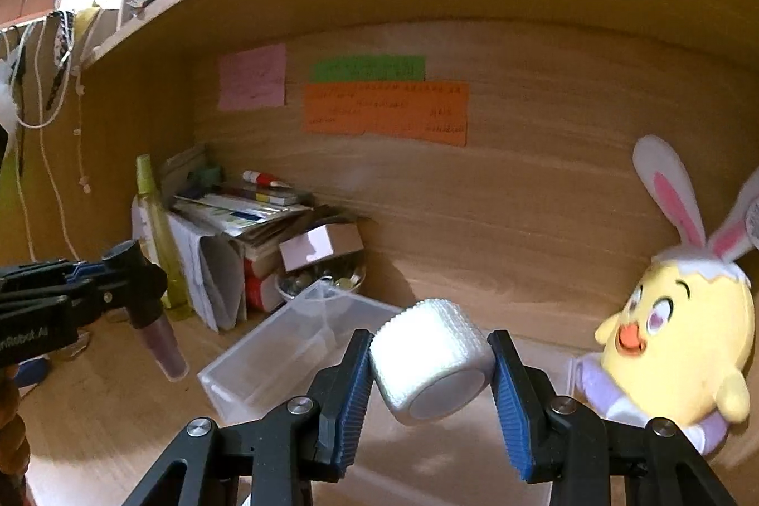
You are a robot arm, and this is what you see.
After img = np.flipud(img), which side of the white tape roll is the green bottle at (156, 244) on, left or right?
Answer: left
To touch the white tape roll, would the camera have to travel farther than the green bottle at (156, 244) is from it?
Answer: no
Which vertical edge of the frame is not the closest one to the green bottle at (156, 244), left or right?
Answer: right
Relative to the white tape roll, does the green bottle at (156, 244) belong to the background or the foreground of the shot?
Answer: the background
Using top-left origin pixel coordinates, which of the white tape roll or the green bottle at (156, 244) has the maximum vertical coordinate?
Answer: the white tape roll
